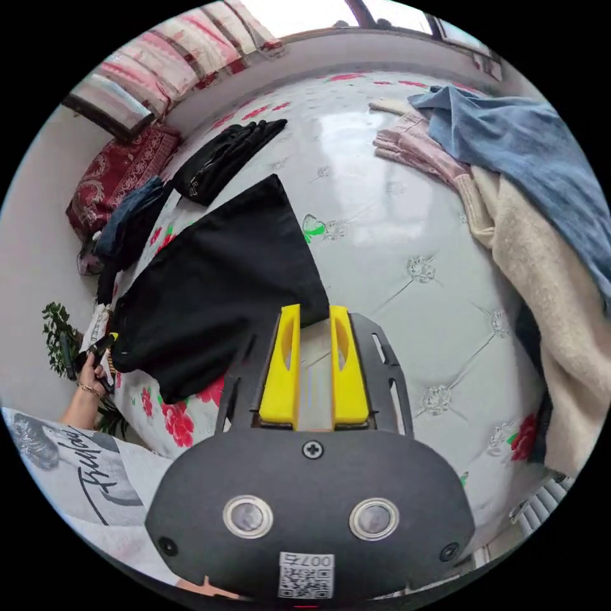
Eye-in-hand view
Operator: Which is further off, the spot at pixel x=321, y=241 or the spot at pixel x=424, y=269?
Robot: The spot at pixel x=321, y=241
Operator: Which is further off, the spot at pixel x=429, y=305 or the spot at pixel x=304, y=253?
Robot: The spot at pixel x=304, y=253
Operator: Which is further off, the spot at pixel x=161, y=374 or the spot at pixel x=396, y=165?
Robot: The spot at pixel x=161, y=374
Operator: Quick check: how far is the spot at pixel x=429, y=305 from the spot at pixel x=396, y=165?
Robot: ~10.6 inches
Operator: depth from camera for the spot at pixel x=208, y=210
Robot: ~15.7 inches
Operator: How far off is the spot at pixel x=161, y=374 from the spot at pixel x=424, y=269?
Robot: ~20.1 inches
